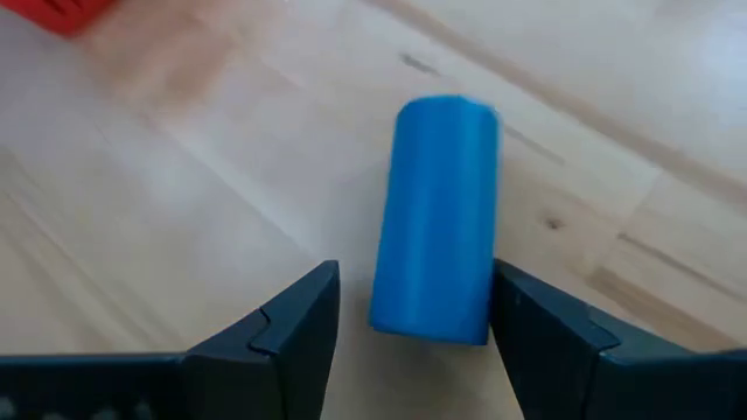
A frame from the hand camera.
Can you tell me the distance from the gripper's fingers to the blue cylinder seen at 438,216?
21 millimeters
